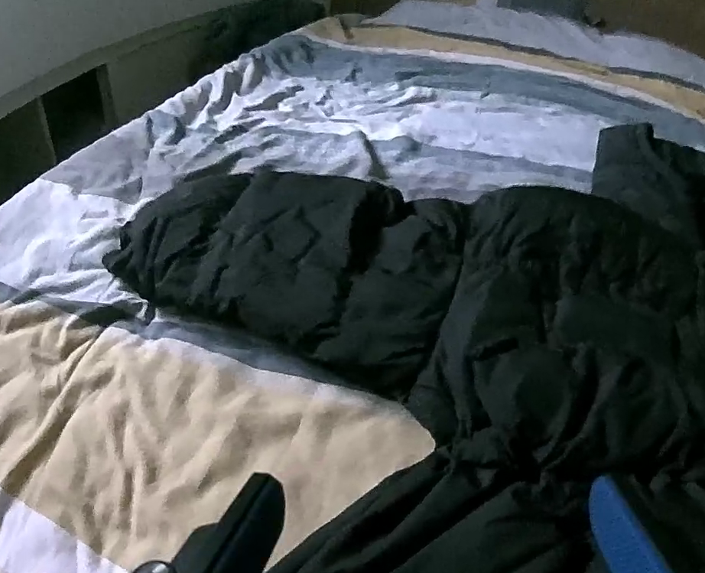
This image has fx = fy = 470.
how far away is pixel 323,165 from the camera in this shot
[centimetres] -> 62.2 cm
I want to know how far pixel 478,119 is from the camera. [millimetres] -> 780 mm
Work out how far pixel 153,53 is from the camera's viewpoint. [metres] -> 1.518 m
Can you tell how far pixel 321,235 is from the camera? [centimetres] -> 39.7 cm
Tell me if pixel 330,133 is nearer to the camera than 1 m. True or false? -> true
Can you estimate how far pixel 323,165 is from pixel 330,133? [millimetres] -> 132 mm
